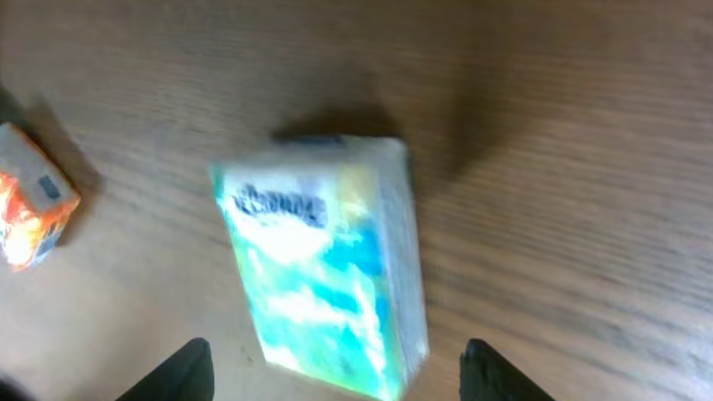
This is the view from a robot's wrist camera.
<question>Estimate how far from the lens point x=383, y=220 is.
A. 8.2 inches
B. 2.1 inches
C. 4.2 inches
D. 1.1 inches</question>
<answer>C. 4.2 inches</answer>
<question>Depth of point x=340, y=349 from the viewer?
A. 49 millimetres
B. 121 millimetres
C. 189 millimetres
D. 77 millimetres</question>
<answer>B. 121 millimetres</answer>
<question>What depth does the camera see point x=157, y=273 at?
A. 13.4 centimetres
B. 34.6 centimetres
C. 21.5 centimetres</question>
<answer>C. 21.5 centimetres</answer>
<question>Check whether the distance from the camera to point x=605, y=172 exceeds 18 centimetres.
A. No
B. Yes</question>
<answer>A. No</answer>
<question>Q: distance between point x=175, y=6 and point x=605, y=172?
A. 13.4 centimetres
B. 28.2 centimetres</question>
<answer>A. 13.4 centimetres</answer>
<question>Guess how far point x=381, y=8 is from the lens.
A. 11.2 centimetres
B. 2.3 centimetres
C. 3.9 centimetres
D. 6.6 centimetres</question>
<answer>A. 11.2 centimetres</answer>
